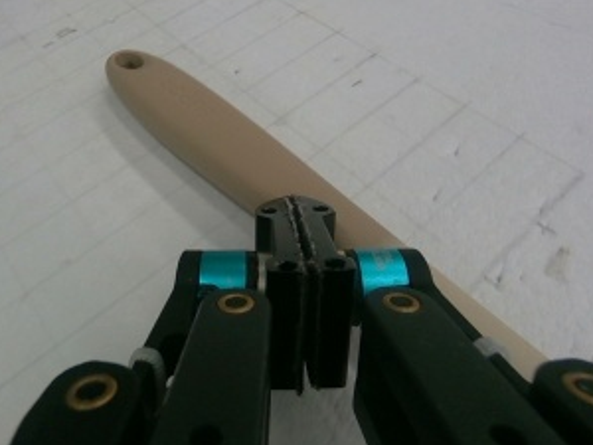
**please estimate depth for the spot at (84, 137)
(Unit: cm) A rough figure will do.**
14 centimeters

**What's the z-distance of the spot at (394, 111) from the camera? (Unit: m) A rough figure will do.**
0.15 meters

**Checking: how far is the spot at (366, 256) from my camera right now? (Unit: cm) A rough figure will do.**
8 centimeters

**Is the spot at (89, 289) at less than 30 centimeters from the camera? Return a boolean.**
True

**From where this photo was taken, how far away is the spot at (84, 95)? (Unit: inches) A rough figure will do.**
6 inches

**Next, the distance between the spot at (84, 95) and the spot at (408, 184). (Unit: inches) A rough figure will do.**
5 inches

